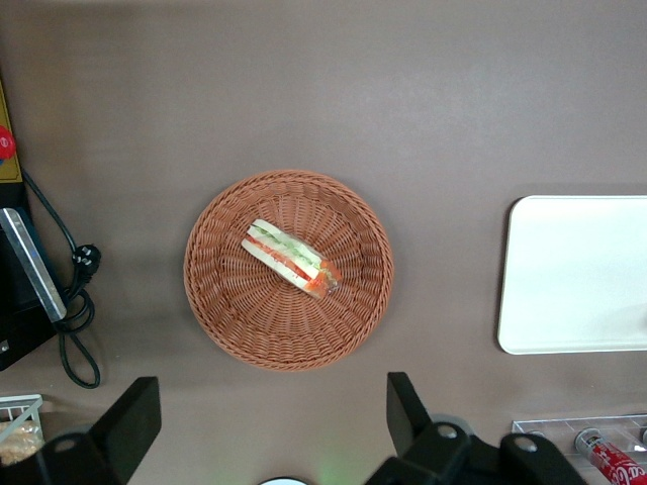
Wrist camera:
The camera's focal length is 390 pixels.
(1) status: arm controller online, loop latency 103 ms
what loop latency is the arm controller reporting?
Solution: The arm controller reports a loop latency of 103 ms.
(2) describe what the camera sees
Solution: A wrapped sandwich sits in a round woven basket on a grey surface, with a white tray to the right, a coiled black cable to the left, a red can at the lower right and black gripper fingers at the bottom.
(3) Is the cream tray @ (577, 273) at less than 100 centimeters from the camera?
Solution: Yes
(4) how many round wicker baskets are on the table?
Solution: just one
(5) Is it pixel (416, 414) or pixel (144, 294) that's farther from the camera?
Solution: Pixel (144, 294)
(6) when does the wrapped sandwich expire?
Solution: can't tell from the photo
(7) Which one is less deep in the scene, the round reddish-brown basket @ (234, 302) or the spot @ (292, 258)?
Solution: The spot @ (292, 258)
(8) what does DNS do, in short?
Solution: maps domain names to IP addresses
